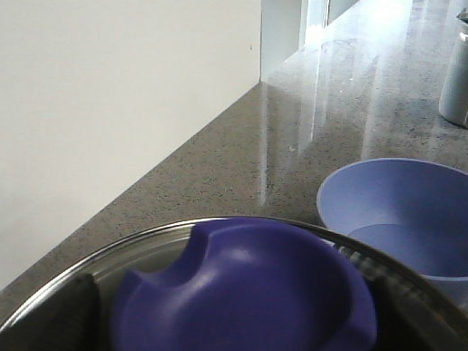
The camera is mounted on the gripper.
Question: So is the blue bowl near (428, 214) left of the fingers, or right of them?
[1] right
[2] left
Answer: [1] right

Question: How far to go forward till I'm level with the blue bowl near (428, 214)?
[1] 190 mm
[2] 272 mm
Answer: [2] 272 mm

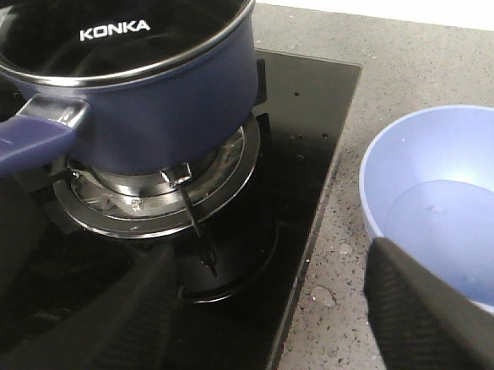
Question: So is the pot near (132, 63) left of the fingers, or right of them?
[1] right
[2] left
Answer: [2] left

Question: How far to go forward till I'm level with the burner near (116, 205)?
[1] 107 mm
[2] 341 mm
[3] 191 mm
Answer: [3] 191 mm

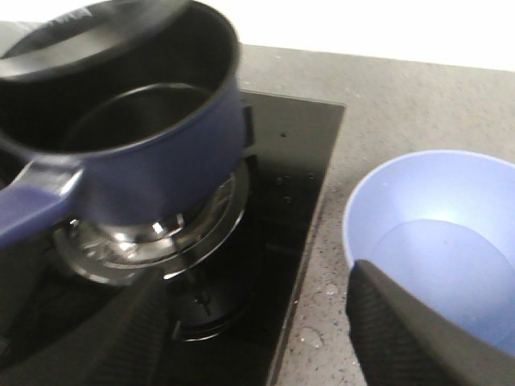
Question: So is the burner near (106, 253) left of the fingers, or right of them?
[1] left
[2] right
Answer: [1] left

Question: How far to go forward till I'm level with the burner near (106, 253)?
[1] 186 mm
[2] 106 mm
[3] 61 mm
[4] 35 mm
Answer: [1] 186 mm

